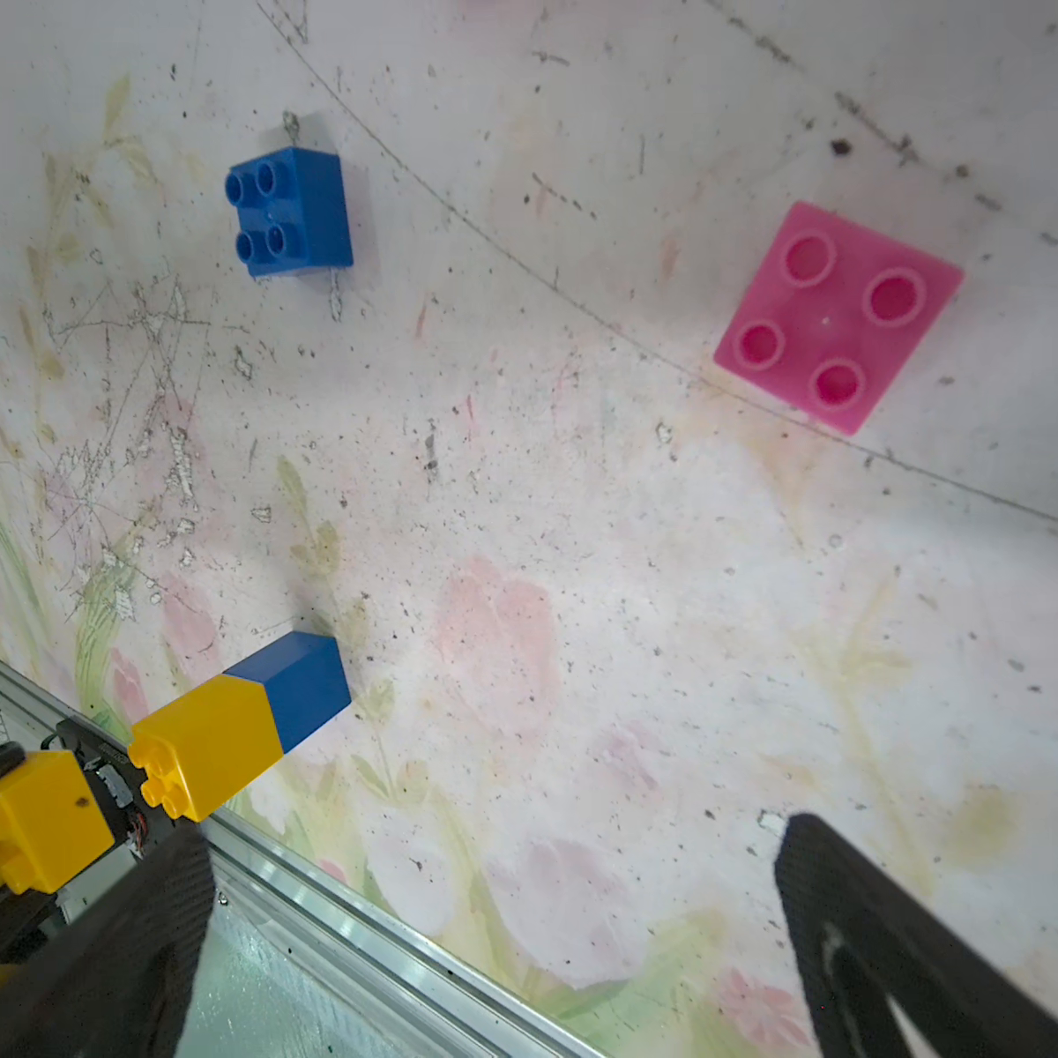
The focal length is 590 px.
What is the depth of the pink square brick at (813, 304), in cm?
10.9
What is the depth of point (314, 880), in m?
0.350
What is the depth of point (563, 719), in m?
0.207
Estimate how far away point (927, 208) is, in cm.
11.7
